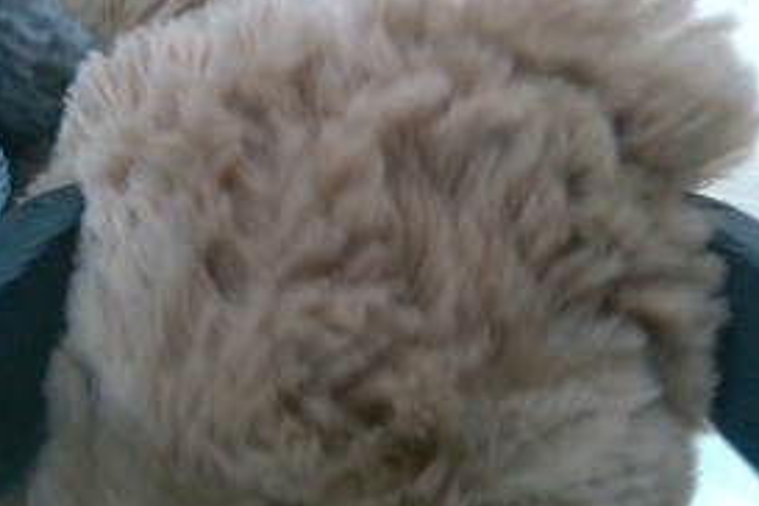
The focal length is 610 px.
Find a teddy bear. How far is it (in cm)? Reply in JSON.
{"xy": [379, 232], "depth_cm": 7.5}
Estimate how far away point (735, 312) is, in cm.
7.4
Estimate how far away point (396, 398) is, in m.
0.07
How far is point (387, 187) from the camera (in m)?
0.08
